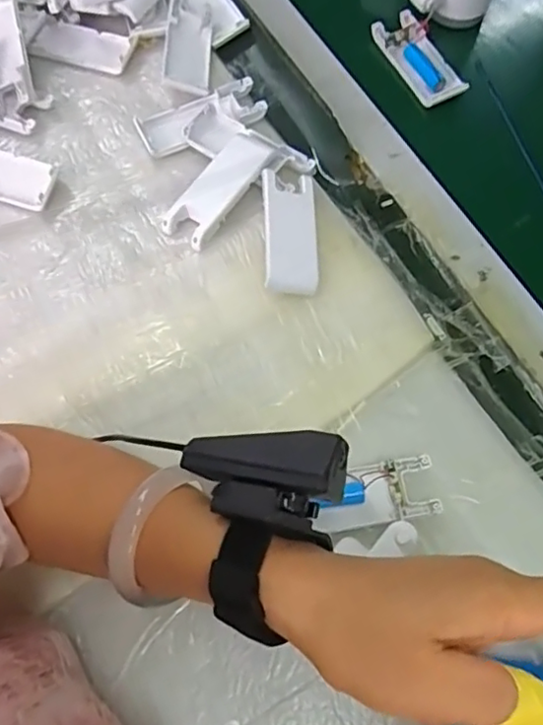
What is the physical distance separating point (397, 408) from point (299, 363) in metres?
0.075

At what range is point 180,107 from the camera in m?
0.507

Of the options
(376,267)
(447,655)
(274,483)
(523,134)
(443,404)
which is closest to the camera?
(447,655)

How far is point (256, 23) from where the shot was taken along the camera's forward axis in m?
0.545

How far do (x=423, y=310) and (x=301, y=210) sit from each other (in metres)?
0.119

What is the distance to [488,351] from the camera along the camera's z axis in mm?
424

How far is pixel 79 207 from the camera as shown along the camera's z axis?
47.7 centimetres

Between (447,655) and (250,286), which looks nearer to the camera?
(447,655)

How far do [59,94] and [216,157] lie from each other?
157 mm

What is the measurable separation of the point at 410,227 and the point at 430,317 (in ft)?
0.274

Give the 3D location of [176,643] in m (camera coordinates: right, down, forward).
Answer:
(-0.057, 0.169, 0.347)

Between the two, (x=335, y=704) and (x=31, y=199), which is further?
(x=31, y=199)

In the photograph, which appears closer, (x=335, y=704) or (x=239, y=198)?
(x=335, y=704)

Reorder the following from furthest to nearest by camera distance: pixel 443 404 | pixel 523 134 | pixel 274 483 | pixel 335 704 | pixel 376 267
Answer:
pixel 523 134 → pixel 376 267 → pixel 443 404 → pixel 335 704 → pixel 274 483

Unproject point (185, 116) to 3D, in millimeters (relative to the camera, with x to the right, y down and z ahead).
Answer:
(-70, -200, 499)

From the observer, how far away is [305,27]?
1.846ft

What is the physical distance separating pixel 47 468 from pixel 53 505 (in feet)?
0.072

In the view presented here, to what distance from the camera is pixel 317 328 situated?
422 millimetres

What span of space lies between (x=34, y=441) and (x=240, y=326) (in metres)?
0.164

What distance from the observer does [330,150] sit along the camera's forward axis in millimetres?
505

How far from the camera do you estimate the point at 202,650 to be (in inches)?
13.61

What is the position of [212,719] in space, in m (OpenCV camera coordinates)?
(-0.034, 0.207, 0.332)

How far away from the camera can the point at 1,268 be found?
1.481 feet
